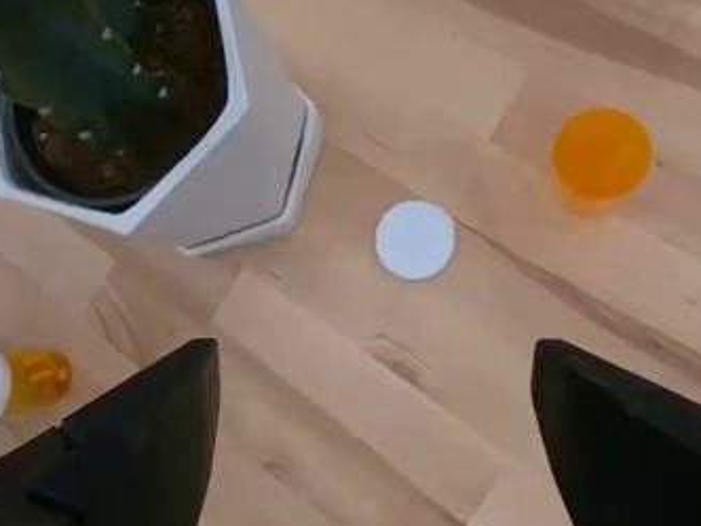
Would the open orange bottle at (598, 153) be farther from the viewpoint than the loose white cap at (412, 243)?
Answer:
nope
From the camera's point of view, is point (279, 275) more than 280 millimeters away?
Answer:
yep
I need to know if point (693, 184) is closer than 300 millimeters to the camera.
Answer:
nope
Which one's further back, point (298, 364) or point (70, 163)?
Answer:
point (298, 364)
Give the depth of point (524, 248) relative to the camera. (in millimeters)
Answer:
380 millimeters
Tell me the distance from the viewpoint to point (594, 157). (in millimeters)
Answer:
313 millimeters
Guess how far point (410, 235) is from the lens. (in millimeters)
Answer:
394 millimeters
